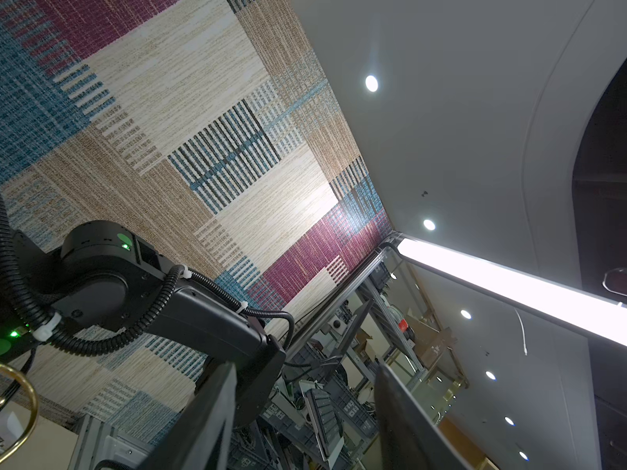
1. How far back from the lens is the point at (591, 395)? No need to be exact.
262 centimeters.
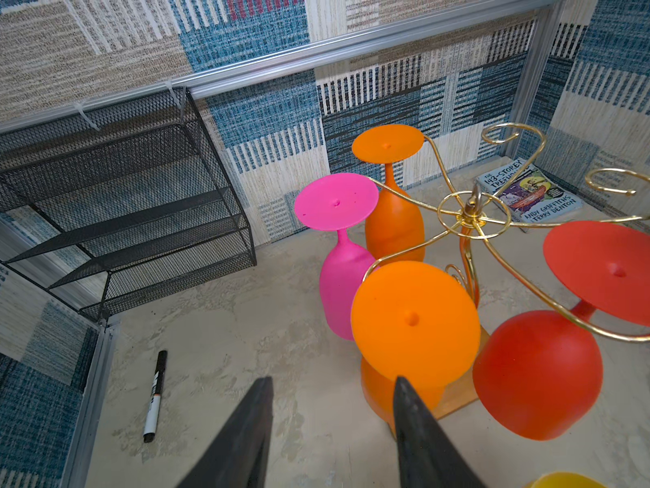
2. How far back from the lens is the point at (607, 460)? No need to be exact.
35 centimeters.
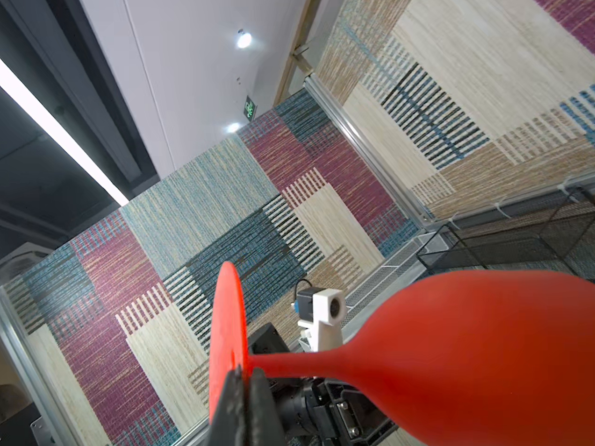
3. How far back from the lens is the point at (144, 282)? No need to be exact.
75 centimeters.
